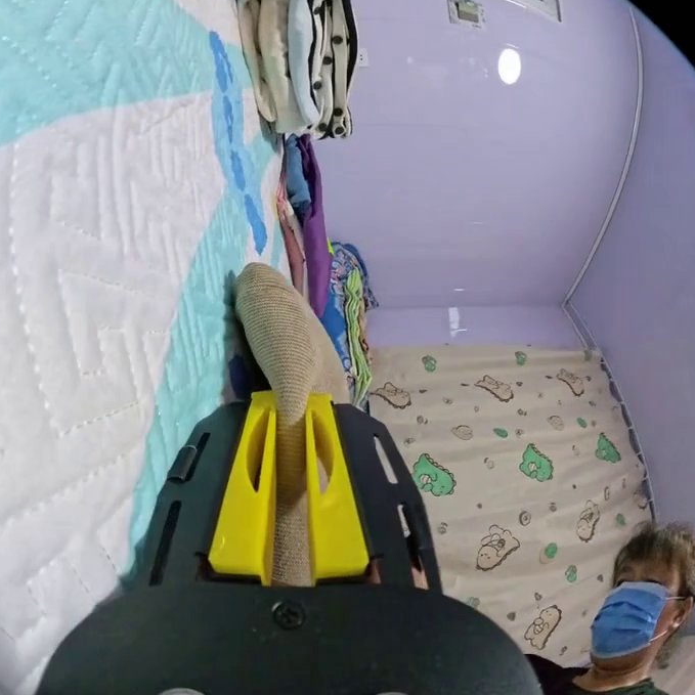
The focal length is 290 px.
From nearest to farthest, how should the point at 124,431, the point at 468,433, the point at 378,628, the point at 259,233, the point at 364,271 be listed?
the point at 378,628, the point at 124,431, the point at 259,233, the point at 468,433, the point at 364,271

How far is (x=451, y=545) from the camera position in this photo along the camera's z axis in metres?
1.19

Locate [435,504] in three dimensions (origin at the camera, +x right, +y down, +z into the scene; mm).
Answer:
(482, 779, 1315)

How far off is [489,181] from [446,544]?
2032mm

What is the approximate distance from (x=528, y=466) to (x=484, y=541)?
0.52m

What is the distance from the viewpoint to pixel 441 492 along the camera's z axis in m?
1.35

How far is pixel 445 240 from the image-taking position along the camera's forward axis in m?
1.85

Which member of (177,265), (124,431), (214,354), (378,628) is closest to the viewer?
(378,628)

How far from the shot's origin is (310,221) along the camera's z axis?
20.03 inches

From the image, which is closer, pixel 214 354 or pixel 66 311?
pixel 66 311

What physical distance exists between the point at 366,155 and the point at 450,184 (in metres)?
0.53

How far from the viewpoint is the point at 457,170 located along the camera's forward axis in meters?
1.48

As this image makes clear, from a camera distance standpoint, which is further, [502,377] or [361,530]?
[502,377]

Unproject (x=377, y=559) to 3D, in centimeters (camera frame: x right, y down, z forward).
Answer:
(0.9, 5.1, 5.8)

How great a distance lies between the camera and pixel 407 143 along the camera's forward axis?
1.35m

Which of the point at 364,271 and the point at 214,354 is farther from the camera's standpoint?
the point at 364,271

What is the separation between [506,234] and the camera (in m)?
1.83

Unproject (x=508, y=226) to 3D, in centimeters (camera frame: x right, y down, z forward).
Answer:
(112.3, -84.9, 178.0)

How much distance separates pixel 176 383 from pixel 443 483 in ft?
5.14

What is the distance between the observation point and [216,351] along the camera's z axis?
0.15m

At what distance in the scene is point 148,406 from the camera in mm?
73

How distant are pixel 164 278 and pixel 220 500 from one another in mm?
84

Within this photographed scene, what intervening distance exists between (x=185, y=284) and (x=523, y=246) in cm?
237.2
